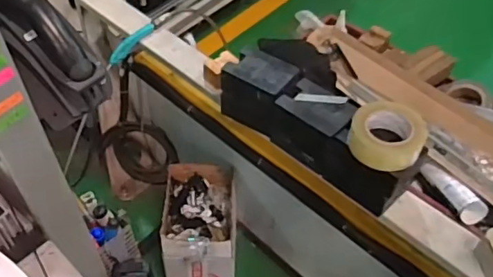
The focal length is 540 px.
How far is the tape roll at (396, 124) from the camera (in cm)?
95.9
